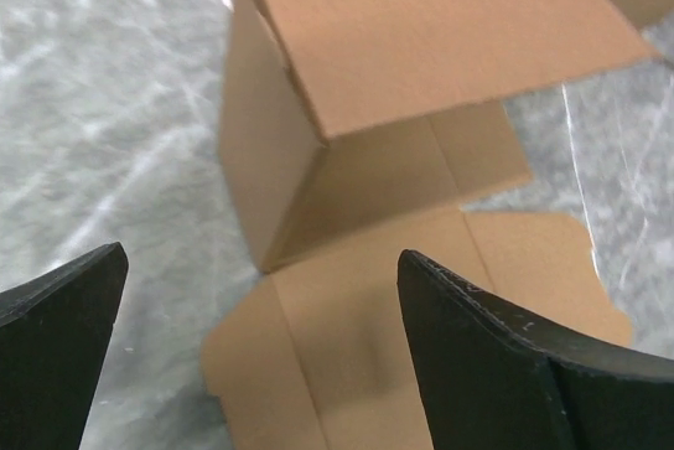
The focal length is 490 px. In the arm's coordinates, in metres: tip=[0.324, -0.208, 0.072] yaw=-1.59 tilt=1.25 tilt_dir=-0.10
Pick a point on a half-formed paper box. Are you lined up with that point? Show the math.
Half-formed paper box: pixel (374, 56)
Going straight down, the gripper lands at: (233, 290)
Offset right in the image ≈ 0.019 m
Offset up in the image ≈ 0.042 m
Image right, in the arm's axes = (cos(yaw), sin(yaw)) = (cos(-1.59), sin(-1.59)) = (-0.019, -1.000)
Image up, in the arm's axes = (-sin(yaw), cos(yaw)) = (1.000, -0.019)
Move = offset right * image right + offset up * image up = 0.019 * (-0.019, -1.000) + 0.042 * (1.000, -0.019) = (0.042, -0.020) m
Goal = tip + move = (0.324, -0.208) + (0.042, -0.020) = (0.366, -0.228) m
Distance to move = sqrt(0.042^2 + (-0.020)^2) = 0.047 m
Lined up (within 0.02 m)? 0.047 >= 0.02, so no
